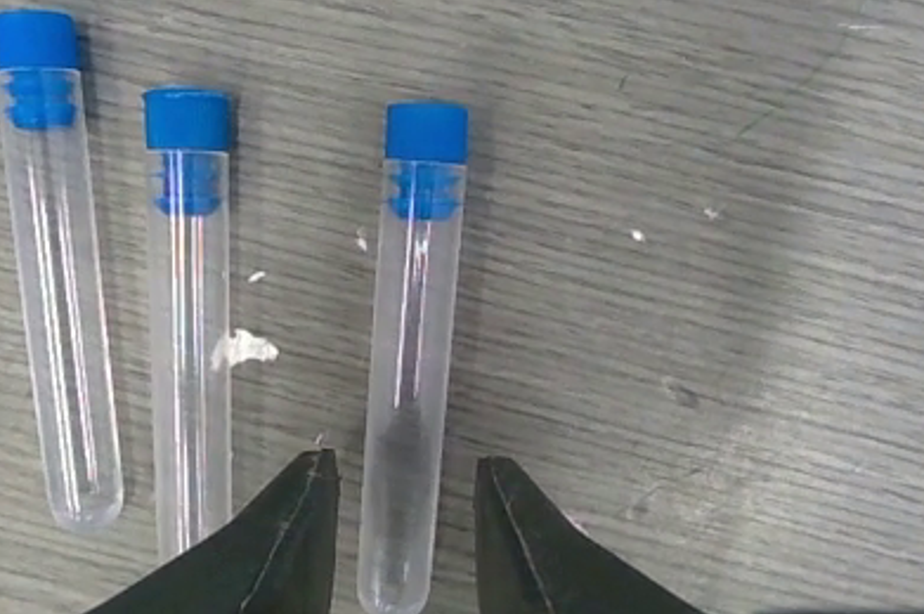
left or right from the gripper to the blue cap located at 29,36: Left.
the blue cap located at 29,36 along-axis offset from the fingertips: 4.6cm.
